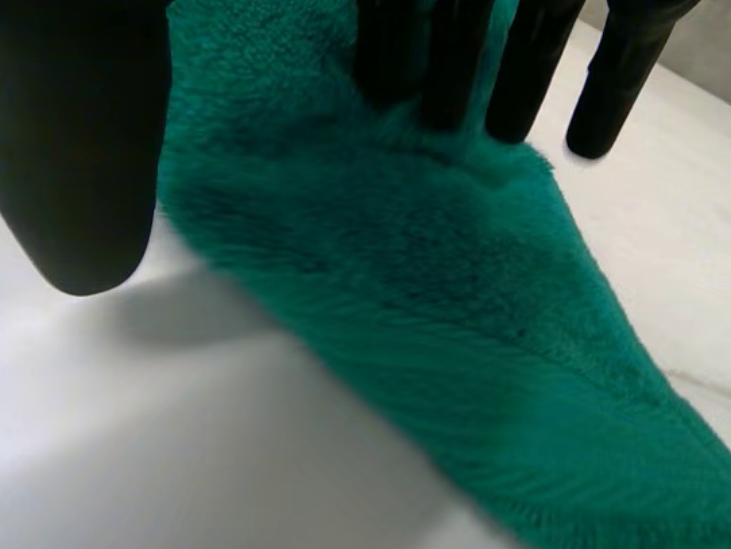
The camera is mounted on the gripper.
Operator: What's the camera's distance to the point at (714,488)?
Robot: The z-distance from the camera to the point at (714,488) is 12.4 cm.
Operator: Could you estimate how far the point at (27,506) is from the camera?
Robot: The point at (27,506) sits 10.9 cm from the camera.
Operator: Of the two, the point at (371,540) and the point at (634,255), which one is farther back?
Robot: Of the point at (371,540) and the point at (634,255), the more remote from the camera is the point at (634,255).
